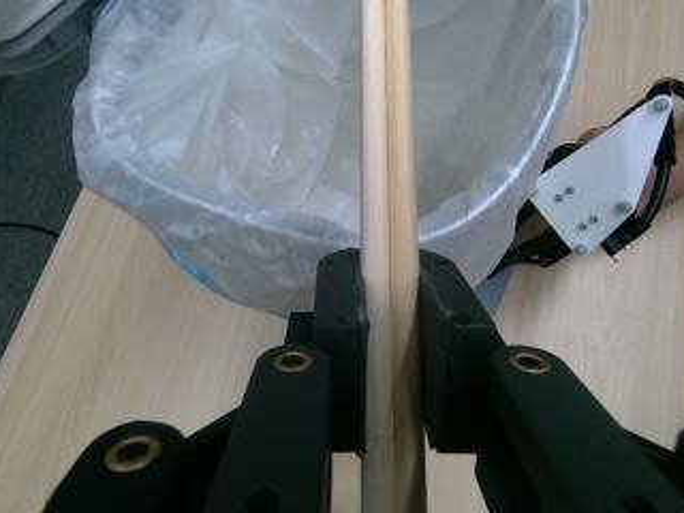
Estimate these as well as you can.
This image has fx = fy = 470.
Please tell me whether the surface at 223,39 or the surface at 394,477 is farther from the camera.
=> Of the pair the surface at 223,39 and the surface at 394,477, the one farther out is the surface at 223,39.
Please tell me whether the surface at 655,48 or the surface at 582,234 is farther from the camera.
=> Of the pair the surface at 655,48 and the surface at 582,234, the one farther out is the surface at 655,48.
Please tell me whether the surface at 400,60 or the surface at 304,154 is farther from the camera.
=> Of the pair the surface at 400,60 and the surface at 304,154, the one farther out is the surface at 304,154.
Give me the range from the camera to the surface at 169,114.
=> The surface at 169,114 sits 227 mm from the camera.
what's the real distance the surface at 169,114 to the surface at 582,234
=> From the surface at 169,114 to the surface at 582,234 it is 233 mm.
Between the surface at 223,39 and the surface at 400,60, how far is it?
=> A straight line from the surface at 400,60 to the surface at 223,39 would be 190 mm long.
